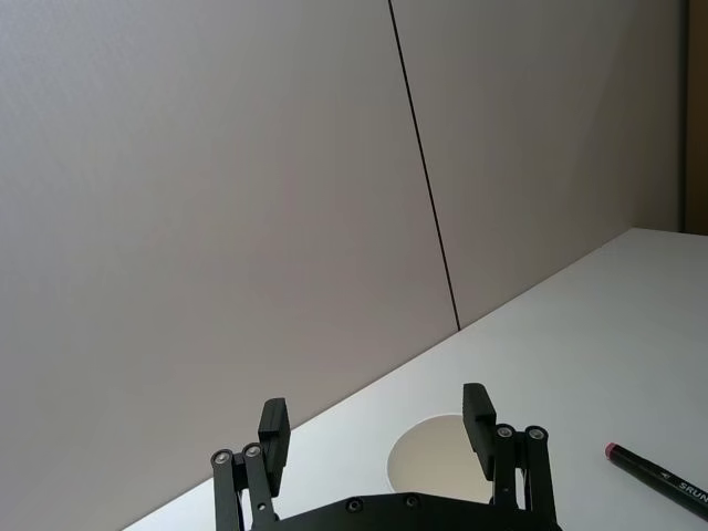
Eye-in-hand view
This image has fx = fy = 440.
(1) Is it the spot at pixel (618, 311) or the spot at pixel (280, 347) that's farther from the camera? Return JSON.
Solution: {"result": "spot at pixel (618, 311)"}
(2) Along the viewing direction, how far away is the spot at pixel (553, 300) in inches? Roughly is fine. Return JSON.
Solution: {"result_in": 25}
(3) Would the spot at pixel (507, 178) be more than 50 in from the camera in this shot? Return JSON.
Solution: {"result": false}
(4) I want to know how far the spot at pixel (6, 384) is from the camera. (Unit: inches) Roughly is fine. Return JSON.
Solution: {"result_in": 15}
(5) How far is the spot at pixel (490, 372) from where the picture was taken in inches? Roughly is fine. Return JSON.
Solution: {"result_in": 21}
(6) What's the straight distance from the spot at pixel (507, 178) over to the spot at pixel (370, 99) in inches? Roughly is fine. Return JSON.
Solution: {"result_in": 10}
